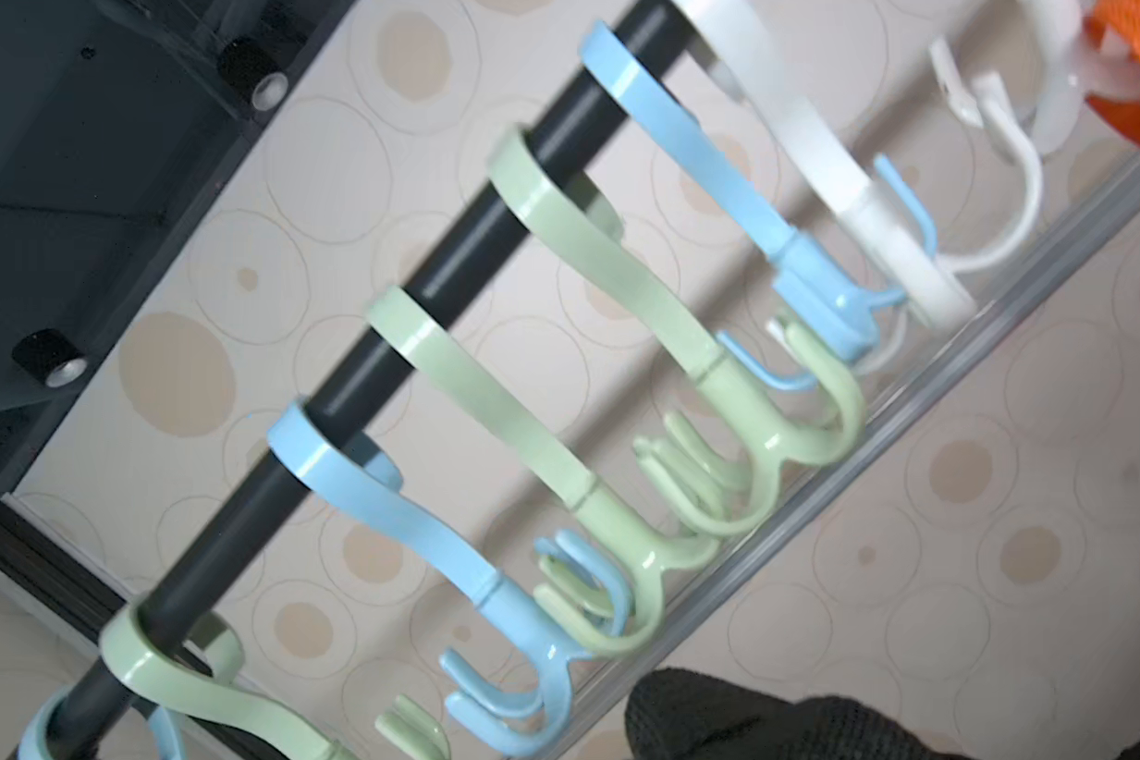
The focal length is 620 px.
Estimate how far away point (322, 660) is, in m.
0.62
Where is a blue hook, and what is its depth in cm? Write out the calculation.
Pixel: (835, 307)
Opposite edges: (599, 83), (880, 332)
Apparent size = √((880 - 599)² + (332 - 83)²) = 375 px
Physical size ≈ 9.8 cm
Depth = focal length × physical size / apparent size = 620 × 9.8 / 375 = 16.2 cm
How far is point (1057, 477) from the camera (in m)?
0.58
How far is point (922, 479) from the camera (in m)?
0.58
